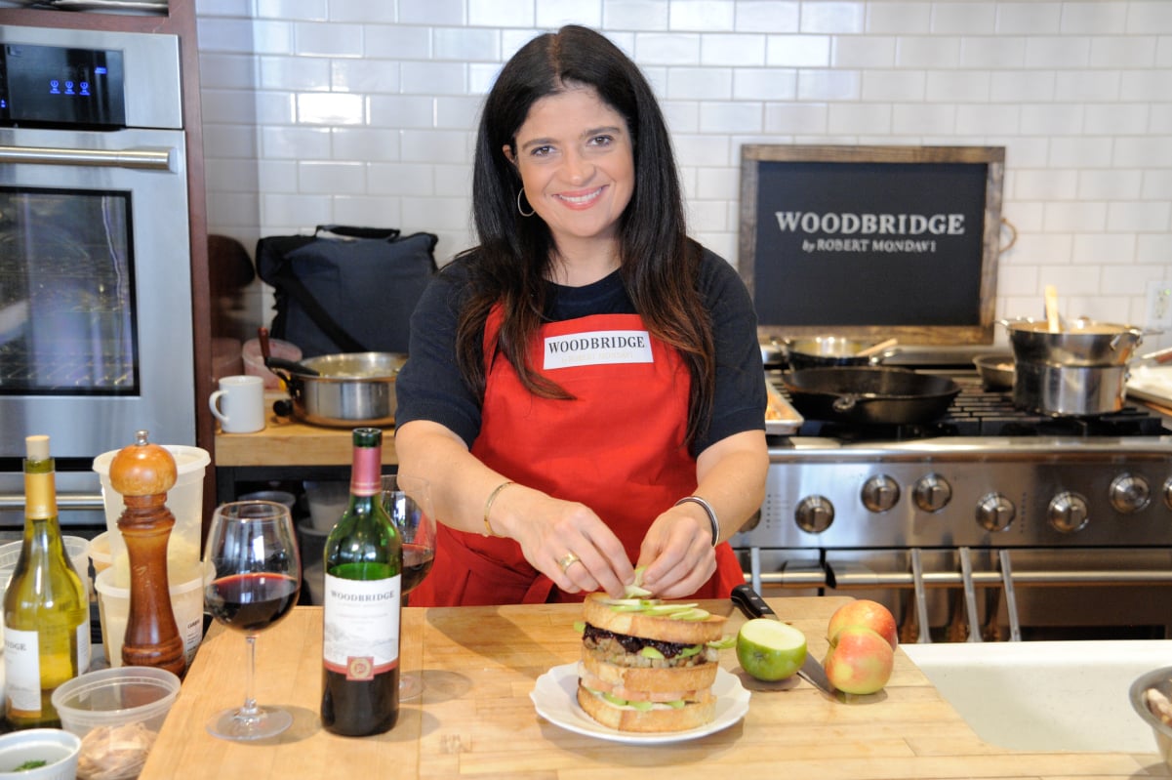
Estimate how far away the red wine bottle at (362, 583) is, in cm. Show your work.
Endpoints: (365, 428), (360, 736)
Physical span ~ 32.9 cm
Span in the image = sqrt((365 - 360)**2 + (736 - 428)**2) = 308 px
Focal length ~ 1140 px
Distance = focal length * physical span / span in the image = 1140 * 32.9 / 308 = 121.8 cm
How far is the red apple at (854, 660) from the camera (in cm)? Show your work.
Endpoints: (824, 660), (893, 660)
Physical span ~ 8.3 cm
Span in the image = 893 - 824 = 69 px
Distance = focal length * physical span / span in the image = 1140 * 8.3 / 69 = 137.1 cm
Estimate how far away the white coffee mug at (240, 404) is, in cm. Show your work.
Endpoints: (237, 375), (237, 433)
Physical span ~ 13.8 cm
Span in the image = 433 - 375 = 58 px
Distance = focal length * physical span / span in the image = 1140 * 13.8 / 58 = 271.2 cm
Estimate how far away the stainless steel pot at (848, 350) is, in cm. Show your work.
Endpoints: (786, 350), (897, 345)
Physical span ~ 32.9 cm
Span in the image = sqrt((897 - 786)**2 + (350 - 345)**2) = 111 px
Distance = focal length * physical span / span in the image = 1140 * 32.9 / 111 = 337.9 cm
